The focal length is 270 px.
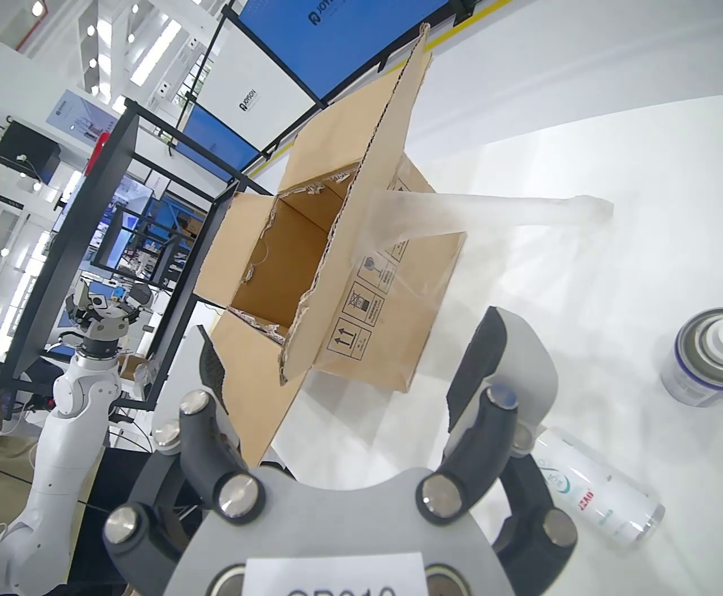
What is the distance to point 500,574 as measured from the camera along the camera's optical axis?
4.8cm

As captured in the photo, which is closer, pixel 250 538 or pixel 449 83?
pixel 250 538

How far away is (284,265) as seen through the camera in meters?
0.540

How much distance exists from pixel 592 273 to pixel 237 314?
0.467 metres

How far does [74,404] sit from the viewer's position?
1.537ft

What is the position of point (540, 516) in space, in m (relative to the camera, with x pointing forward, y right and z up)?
(0.069, 0.050, -0.059)

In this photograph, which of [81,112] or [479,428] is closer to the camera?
[479,428]

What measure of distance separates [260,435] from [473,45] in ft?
6.835

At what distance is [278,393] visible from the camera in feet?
0.852

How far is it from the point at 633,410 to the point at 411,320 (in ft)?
0.684

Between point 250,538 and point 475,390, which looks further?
point 475,390

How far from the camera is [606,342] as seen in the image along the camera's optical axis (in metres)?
0.225

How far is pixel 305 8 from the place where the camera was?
177.8cm

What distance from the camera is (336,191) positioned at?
0.398m

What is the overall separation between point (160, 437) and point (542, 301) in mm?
320

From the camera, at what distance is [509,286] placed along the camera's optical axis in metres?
0.303

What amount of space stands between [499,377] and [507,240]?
29.2 centimetres

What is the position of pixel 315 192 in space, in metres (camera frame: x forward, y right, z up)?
(0.430, -0.063, 0.165)

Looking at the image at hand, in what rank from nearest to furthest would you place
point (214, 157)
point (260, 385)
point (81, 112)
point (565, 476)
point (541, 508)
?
point (541, 508)
point (565, 476)
point (260, 385)
point (214, 157)
point (81, 112)

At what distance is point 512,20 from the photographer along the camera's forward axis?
1262mm

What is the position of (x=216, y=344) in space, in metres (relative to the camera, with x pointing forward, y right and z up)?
(0.429, -0.219, -0.076)

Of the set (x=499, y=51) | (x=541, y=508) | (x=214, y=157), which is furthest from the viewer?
(x=499, y=51)

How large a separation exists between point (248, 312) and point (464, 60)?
1.846 meters
